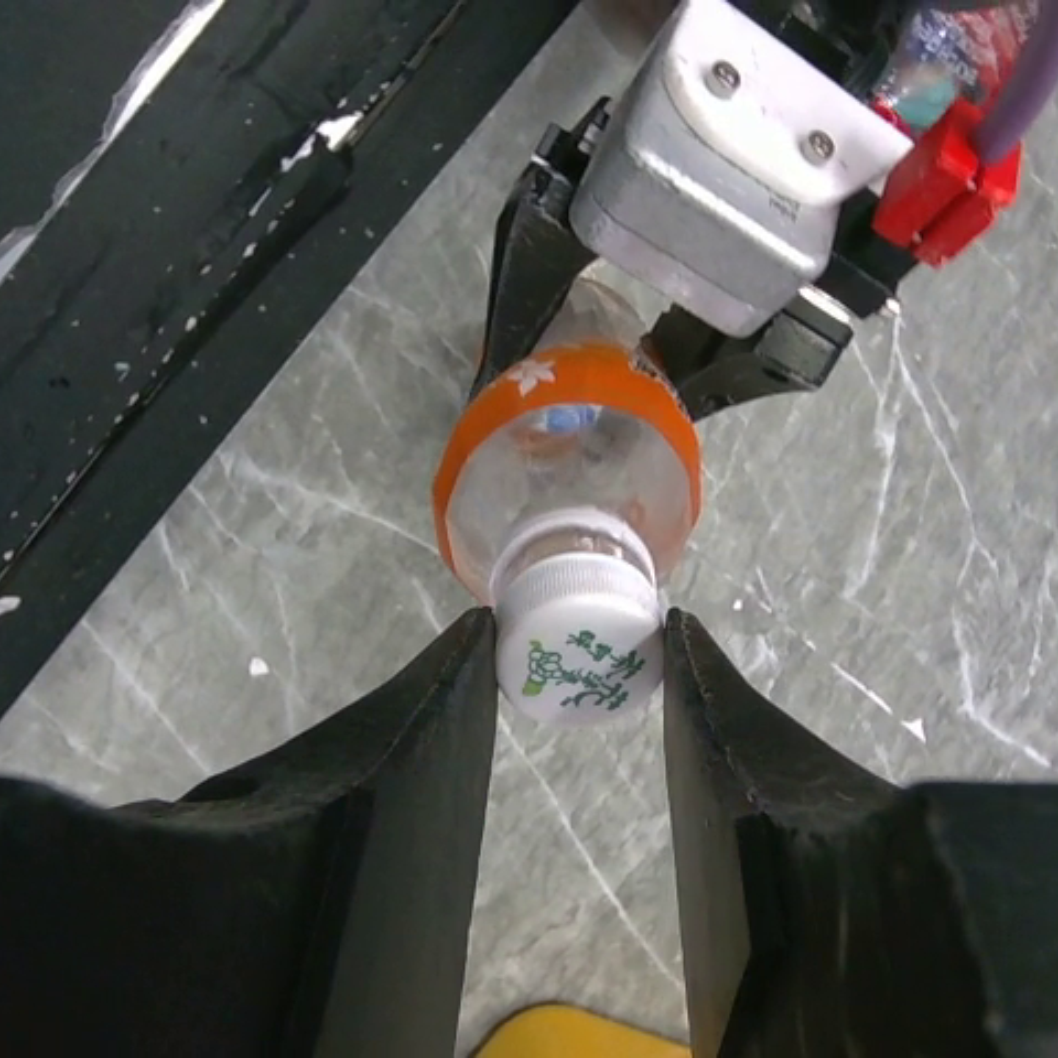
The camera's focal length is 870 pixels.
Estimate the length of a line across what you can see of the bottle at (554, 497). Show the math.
Physical size ≈ 5.5 cm
Edges: (439, 471), (690, 528)
Size in pixels = √((690 - 439)² + (528 - 471)²) = 257 px
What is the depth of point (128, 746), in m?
0.390
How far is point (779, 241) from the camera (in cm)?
14.3
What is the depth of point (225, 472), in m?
0.372
